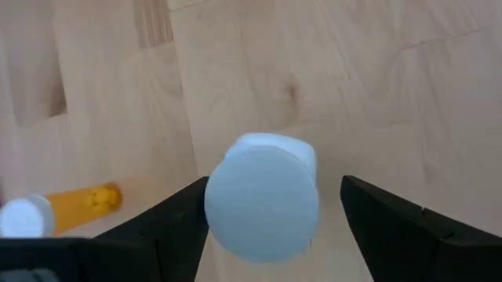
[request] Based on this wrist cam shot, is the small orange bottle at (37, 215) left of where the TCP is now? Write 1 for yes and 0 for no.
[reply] 1
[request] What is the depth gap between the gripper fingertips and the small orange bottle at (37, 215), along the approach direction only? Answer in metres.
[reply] 0.007m
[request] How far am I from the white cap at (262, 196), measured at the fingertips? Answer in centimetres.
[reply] 3.0cm
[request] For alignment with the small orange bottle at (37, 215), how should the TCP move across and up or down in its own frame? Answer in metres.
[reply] left: 0.116m, down: 0.021m
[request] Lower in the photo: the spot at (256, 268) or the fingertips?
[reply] the spot at (256, 268)
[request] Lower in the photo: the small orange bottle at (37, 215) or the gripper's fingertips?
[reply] the small orange bottle at (37, 215)
